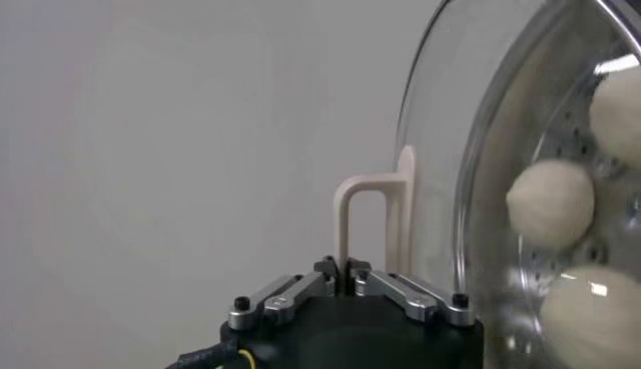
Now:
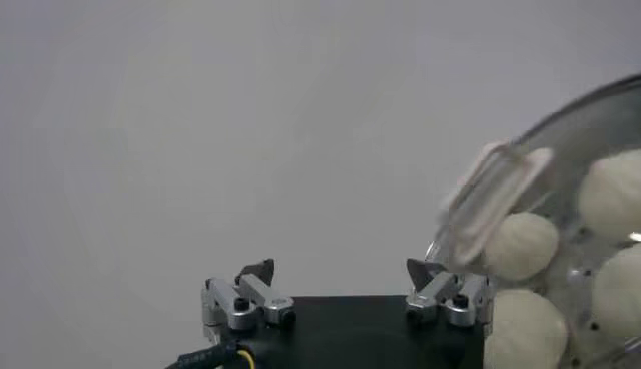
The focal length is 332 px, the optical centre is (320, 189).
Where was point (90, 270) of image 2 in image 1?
[125, 356]
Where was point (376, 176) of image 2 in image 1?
[375, 156]
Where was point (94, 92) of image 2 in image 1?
[56, 179]
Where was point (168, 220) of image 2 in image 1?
[181, 279]
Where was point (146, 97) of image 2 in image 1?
[110, 164]
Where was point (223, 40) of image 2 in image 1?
[163, 74]
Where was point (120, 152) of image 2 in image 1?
[107, 230]
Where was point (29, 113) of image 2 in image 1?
[1, 226]
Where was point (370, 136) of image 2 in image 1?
[353, 116]
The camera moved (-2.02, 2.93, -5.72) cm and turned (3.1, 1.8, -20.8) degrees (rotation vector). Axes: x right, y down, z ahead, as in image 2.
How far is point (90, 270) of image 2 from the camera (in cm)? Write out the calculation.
Same point in image 1: (125, 356)
Lens distortion: small
Corrected for the turn = (125, 356) rotated by (-3.1, -1.8, 20.8) degrees = (54, 296)
Parallax in x = 54 − 90 = -36 px
Pixels from centre = 54 − 320 = -266 px
Depth = (focal length × move right − pixels from centre × move ahead) ÷ parallax = (332 × (-2.02) − (-266) × (-5.72)) ÷ (-36) = (-670.64 − 1521.52) ÷ (-36) = -2192.16 ÷ (-36) = 60.9 cm
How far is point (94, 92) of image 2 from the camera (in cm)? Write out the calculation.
Same point in image 1: (56, 179)
Lens distortion: small
Corrected for the turn = (56, 179) rotated by (-3.1, -1.8, 20.8) degrees = (59, 100)
Parallax in x = 59 − 94 = -35 px
Pixels from centre = 59 − 320 = -261 px
Depth = (focal length × move right − pixels from centre × move ahead) ÷ parallax = (332 × (-2.02) − (-261) × (-5.72)) ÷ (-35) = (-670.64 − 1492.92) ÷ (-35) = -2163.56 ÷ (-35) = 61.8 cm
